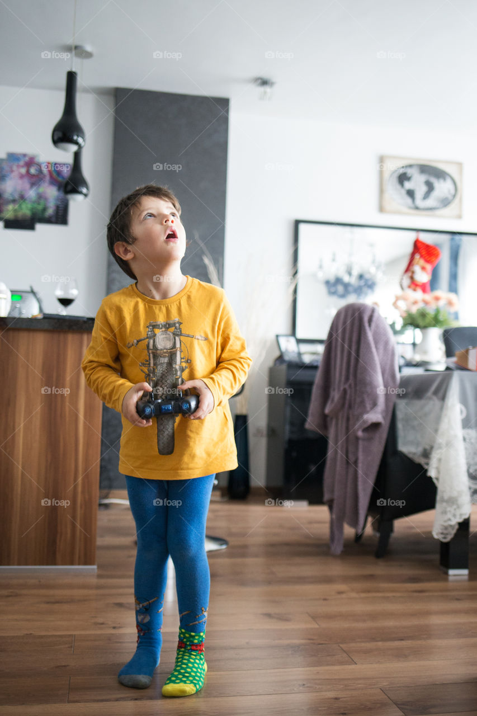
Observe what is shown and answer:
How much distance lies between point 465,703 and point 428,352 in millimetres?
2158

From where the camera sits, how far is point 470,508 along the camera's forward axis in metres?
1.95

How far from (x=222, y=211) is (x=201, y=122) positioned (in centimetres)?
58

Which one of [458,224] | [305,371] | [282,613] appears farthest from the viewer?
[458,224]

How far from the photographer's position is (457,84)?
3398mm

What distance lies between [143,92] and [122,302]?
9.37ft

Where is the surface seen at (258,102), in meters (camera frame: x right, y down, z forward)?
(0.13, -1.65, 3.67)

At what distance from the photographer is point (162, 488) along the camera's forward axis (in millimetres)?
1161

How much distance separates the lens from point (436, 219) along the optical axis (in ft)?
13.2

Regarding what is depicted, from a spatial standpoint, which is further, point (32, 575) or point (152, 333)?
point (32, 575)

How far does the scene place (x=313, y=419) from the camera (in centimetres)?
236

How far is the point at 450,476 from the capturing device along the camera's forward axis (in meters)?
1.93

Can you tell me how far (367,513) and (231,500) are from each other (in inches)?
54.4

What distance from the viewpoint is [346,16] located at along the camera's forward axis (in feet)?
9.21

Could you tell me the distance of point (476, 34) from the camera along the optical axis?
293 cm

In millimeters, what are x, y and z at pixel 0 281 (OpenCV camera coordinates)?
(-1492, -483, 3568)

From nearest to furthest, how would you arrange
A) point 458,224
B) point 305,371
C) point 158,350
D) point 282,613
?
point 158,350 < point 282,613 < point 305,371 < point 458,224

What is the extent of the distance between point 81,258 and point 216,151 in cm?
110

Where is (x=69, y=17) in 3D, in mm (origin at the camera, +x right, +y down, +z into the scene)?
(-852, -1711, 2857)

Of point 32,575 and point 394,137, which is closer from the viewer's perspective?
point 32,575

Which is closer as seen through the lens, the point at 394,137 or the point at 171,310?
the point at 171,310

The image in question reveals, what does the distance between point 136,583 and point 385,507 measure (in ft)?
4.10

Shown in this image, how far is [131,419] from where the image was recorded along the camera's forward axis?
106 cm
